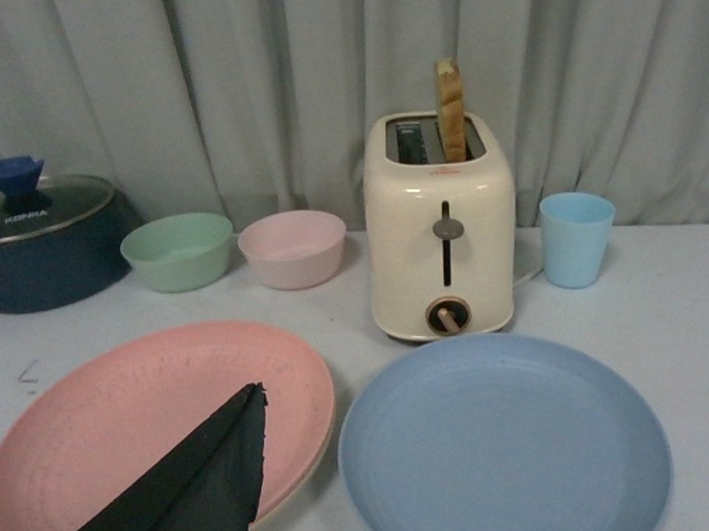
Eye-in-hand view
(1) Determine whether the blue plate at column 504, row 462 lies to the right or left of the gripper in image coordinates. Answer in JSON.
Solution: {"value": "right"}
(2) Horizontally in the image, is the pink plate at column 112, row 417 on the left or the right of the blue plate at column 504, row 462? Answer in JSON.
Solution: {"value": "left"}
